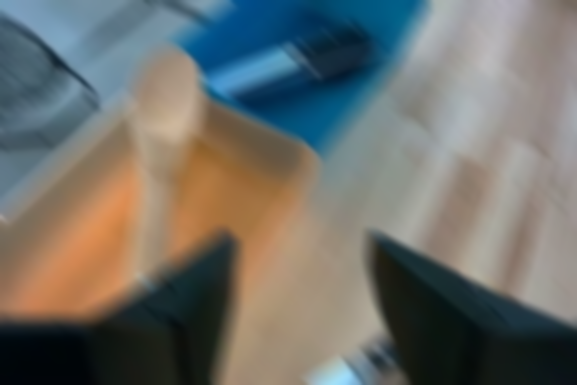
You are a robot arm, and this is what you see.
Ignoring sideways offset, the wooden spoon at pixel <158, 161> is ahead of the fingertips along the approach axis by 193 mm.
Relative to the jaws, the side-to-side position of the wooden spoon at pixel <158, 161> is 109 mm to the left.
